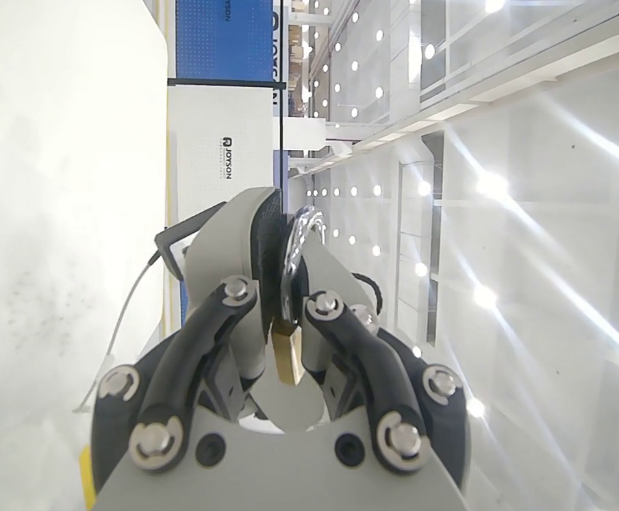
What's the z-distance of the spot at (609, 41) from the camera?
4.21 meters
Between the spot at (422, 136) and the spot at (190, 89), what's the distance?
6.40 meters
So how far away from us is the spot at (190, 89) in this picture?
2.87 meters
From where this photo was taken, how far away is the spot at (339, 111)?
9.02 meters
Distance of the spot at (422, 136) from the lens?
7.81 meters
